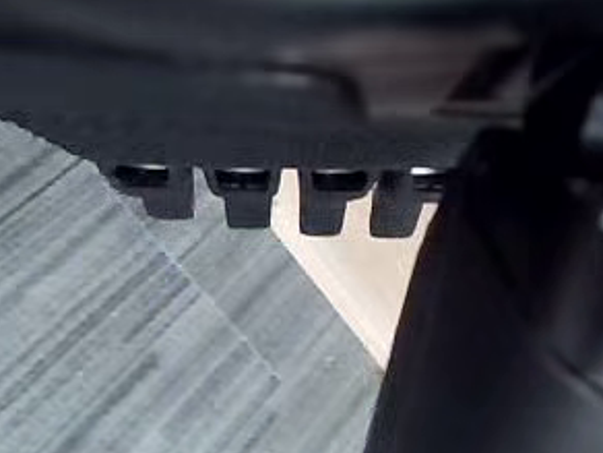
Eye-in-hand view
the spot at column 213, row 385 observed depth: 25.8 in
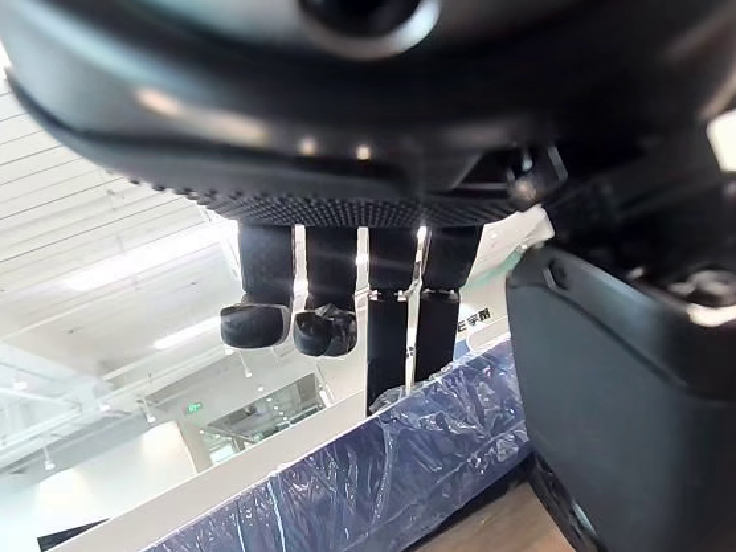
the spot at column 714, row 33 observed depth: 1.6 in
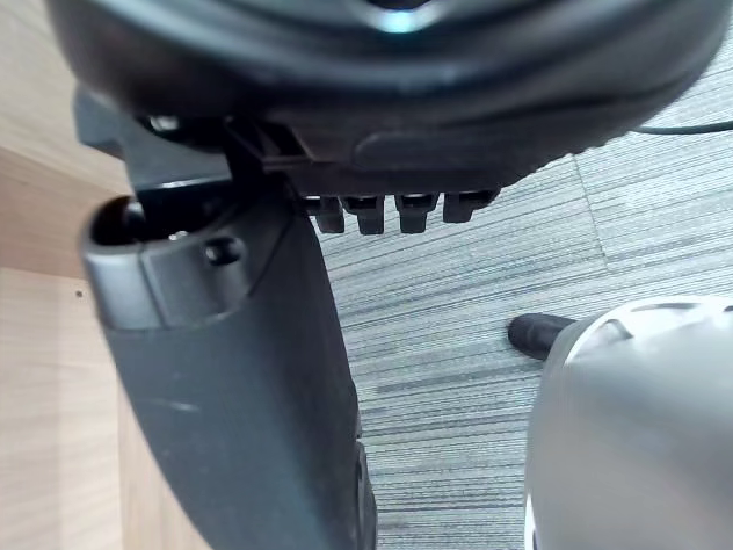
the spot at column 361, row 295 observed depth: 25.9 in
